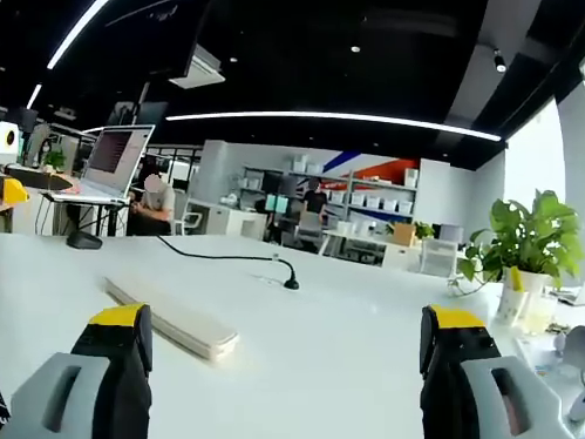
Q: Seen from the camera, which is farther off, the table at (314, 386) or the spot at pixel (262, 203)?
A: The spot at pixel (262, 203)
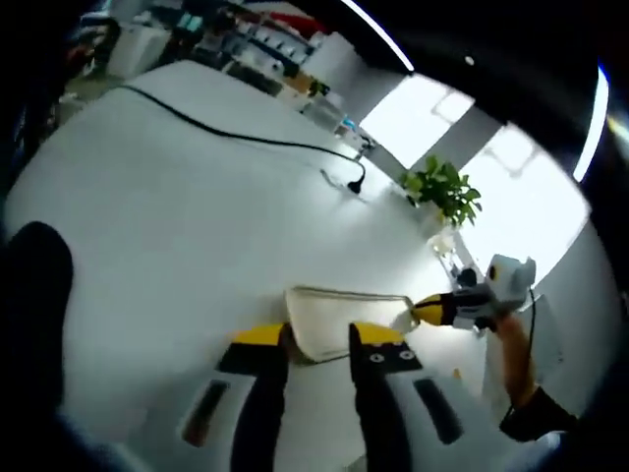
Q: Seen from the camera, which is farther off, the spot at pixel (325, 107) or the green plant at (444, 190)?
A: The spot at pixel (325, 107)
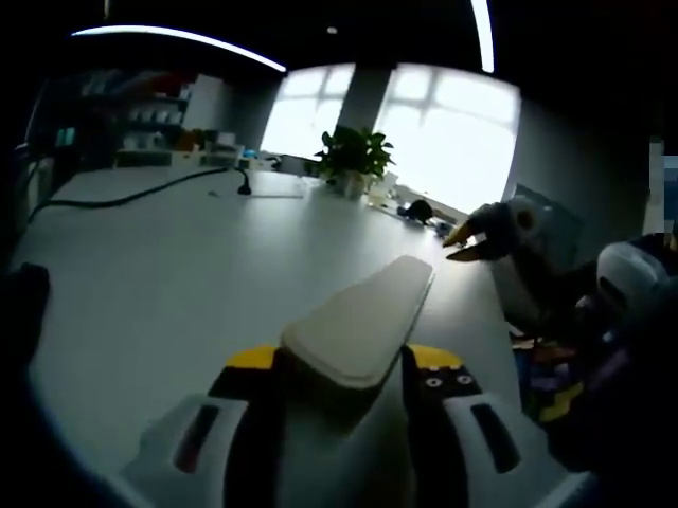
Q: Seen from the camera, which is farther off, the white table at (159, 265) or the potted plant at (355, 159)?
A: The potted plant
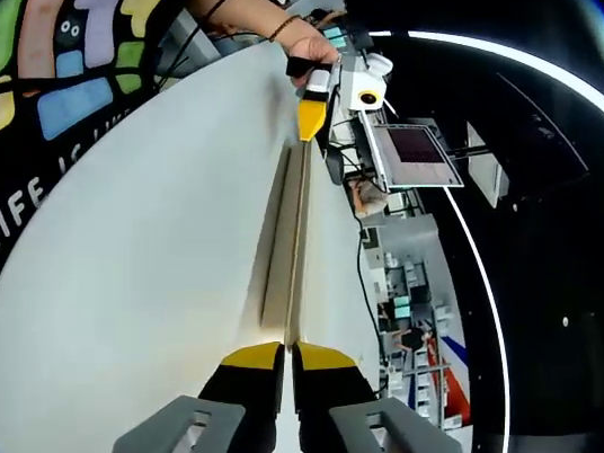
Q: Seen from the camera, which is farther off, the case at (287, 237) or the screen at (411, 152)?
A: The screen
